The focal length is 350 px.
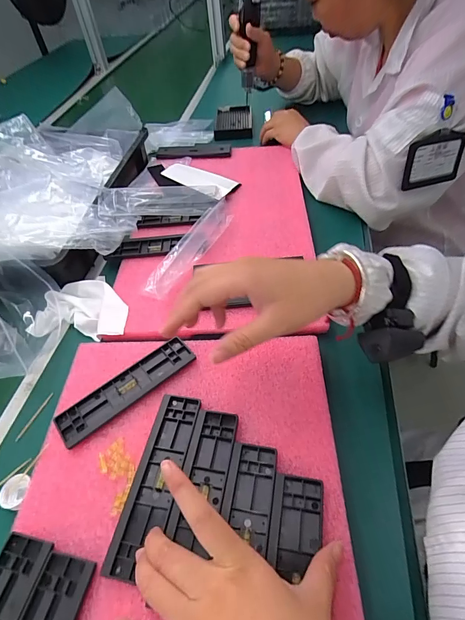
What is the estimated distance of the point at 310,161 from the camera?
0.620m

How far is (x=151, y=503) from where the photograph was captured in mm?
308

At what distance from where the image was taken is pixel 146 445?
345 millimetres

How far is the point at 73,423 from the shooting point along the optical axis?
1.192 feet

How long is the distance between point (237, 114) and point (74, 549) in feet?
2.950

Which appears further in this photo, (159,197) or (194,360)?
(159,197)

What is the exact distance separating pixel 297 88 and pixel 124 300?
715 mm

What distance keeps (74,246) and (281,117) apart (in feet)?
1.646

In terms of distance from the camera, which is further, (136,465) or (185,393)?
(185,393)

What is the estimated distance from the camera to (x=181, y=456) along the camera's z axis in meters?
0.336

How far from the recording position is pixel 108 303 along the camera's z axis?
483 mm

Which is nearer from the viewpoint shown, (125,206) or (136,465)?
(136,465)

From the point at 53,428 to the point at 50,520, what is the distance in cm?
8.7

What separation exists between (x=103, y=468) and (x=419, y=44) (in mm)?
724

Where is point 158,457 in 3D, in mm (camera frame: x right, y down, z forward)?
(-72, 142, 335)

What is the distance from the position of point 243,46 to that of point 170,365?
2.123 ft

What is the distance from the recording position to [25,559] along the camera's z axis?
28.8 cm

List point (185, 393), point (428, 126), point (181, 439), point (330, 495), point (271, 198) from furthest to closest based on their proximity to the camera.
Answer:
point (271, 198)
point (428, 126)
point (185, 393)
point (181, 439)
point (330, 495)

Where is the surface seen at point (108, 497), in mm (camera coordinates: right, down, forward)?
(-114, 173, 319)

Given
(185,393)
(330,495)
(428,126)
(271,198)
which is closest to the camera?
(330,495)

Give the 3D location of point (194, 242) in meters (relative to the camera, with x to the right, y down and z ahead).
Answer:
(-0.058, -0.103, 0.529)

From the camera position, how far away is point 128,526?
0.299 m

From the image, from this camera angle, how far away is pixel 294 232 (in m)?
0.546
